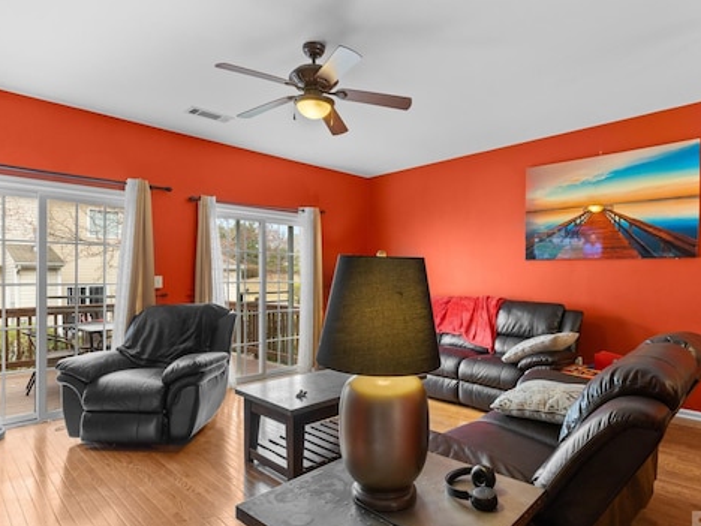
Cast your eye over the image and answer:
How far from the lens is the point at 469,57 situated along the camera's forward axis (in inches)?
115

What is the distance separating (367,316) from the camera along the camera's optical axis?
1.16 m

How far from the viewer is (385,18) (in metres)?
2.51

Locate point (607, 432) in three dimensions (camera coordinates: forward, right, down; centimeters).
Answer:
(121, 75, 50)

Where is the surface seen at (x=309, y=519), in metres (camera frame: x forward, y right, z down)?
(1.11, -0.11, 0.67)

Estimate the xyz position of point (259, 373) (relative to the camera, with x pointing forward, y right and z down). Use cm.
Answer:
(525, -109, 136)

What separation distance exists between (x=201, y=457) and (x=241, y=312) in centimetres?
236

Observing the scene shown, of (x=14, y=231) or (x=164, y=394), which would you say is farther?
(x=14, y=231)

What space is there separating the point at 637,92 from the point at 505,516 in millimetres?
3611

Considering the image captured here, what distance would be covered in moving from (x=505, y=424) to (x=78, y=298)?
3736mm

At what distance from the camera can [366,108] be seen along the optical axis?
382 centimetres

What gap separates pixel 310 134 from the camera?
178 inches

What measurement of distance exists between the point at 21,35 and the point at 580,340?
16.4 feet

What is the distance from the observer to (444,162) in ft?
18.1

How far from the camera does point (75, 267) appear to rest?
3.95m

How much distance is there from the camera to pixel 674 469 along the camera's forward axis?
2668 millimetres

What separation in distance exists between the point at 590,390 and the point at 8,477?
3.36 metres

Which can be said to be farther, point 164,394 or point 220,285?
point 220,285

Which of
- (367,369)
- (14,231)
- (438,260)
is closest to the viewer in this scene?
(367,369)

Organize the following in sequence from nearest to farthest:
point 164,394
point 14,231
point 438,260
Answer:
point 164,394
point 14,231
point 438,260

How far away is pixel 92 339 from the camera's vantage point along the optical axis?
4.08m

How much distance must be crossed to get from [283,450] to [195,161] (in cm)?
319
